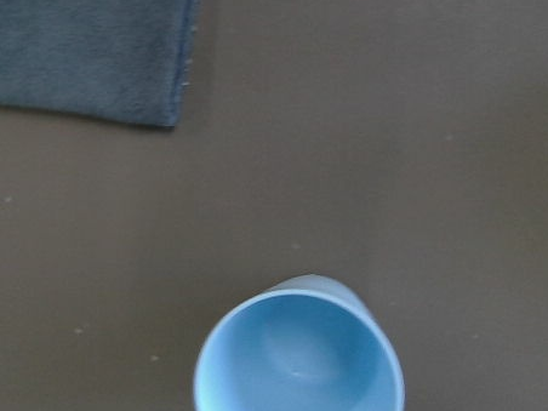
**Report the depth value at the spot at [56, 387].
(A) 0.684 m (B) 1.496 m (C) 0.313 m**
(C) 0.313 m

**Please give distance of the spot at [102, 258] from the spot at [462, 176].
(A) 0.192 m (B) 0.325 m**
(A) 0.192 m

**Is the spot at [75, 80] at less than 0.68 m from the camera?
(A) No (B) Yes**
(B) Yes

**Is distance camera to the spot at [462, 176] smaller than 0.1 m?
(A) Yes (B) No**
(B) No

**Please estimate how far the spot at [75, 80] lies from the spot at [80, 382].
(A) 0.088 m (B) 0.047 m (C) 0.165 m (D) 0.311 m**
(C) 0.165 m

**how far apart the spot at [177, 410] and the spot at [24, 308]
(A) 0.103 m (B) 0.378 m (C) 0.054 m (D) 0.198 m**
(A) 0.103 m

